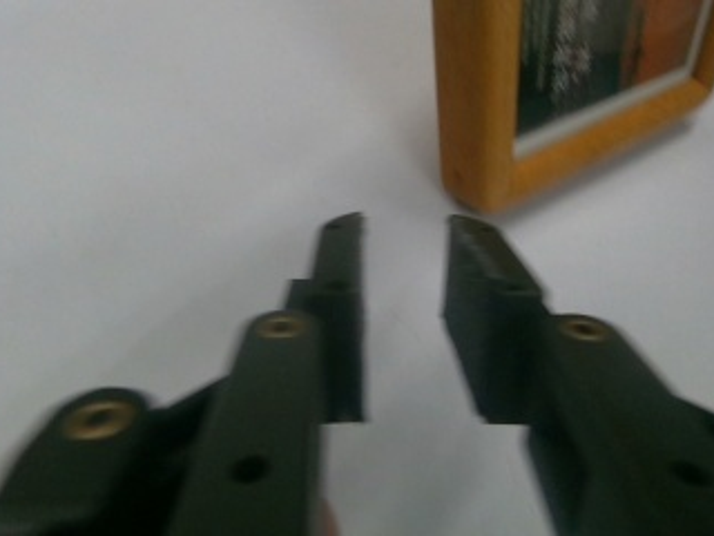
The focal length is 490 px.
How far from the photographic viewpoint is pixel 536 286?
3.17 inches

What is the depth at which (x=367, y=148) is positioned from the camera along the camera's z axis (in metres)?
0.168

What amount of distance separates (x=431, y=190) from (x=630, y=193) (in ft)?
0.239

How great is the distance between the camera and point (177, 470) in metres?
0.067

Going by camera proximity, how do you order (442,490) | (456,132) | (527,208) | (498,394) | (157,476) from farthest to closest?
(527,208), (456,132), (442,490), (498,394), (157,476)

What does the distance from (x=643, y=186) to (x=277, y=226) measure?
131mm

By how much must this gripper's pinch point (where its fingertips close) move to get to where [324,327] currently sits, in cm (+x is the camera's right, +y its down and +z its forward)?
(-1.4, 1.4, -2.6)

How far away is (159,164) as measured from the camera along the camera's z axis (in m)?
0.156

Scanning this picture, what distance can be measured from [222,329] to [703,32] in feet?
0.623

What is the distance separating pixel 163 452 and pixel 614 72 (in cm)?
16.2

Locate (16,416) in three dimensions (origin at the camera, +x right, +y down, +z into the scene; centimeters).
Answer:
(-8.0, 3.5, 11.5)

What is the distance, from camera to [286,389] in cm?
6.3

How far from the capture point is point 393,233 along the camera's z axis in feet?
0.496

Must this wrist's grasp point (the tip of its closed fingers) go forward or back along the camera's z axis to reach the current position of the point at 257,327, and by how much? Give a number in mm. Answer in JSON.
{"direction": "back", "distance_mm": 31}

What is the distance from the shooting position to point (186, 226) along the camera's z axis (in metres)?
0.145

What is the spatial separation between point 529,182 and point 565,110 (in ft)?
0.080

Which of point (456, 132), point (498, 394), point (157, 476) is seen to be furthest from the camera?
point (456, 132)

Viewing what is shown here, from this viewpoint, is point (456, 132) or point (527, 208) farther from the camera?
point (527, 208)

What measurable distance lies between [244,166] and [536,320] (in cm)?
11.2

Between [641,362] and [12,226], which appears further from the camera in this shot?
[12,226]

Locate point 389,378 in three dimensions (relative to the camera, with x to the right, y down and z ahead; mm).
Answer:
(9, 29, 128)

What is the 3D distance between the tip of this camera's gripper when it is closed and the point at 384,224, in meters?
0.046

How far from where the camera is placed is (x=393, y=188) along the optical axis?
0.525 feet

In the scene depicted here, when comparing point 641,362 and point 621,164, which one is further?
point 621,164

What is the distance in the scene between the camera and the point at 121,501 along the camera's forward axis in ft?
0.179

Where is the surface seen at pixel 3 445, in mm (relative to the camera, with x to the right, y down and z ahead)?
(-80, 40, 112)

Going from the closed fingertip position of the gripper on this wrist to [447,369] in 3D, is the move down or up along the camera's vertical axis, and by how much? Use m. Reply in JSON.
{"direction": "down", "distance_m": 0.032}
